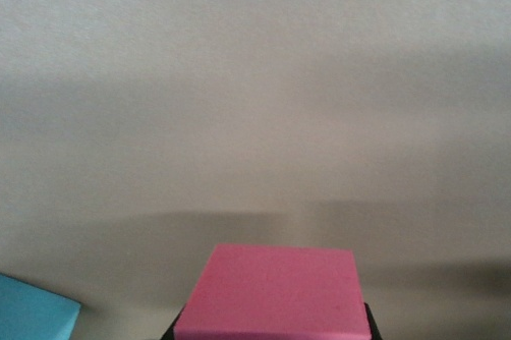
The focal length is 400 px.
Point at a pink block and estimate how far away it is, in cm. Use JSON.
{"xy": [273, 337], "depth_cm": 11.7}
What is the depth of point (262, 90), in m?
0.216
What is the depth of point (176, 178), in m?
0.232
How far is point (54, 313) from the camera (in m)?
0.244
